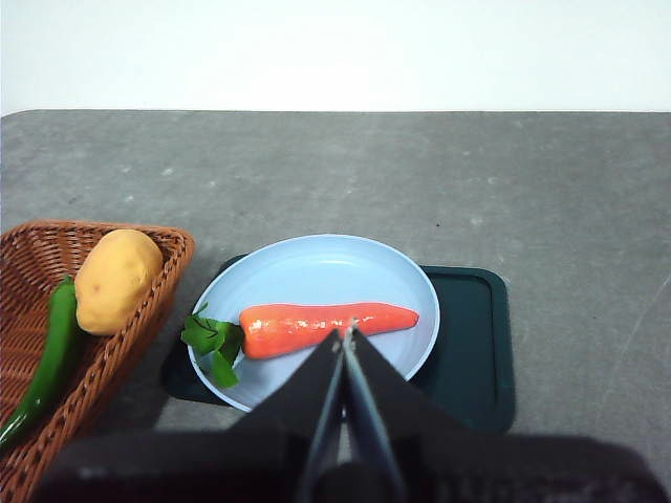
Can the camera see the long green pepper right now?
yes
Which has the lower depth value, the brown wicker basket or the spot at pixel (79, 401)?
Going with the spot at pixel (79, 401).
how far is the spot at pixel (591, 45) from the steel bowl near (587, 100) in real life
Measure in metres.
I can't find the steel bowl in this picture.
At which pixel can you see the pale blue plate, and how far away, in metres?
(316, 263), 0.445 m
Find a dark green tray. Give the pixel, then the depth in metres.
(472, 335), 0.377 m
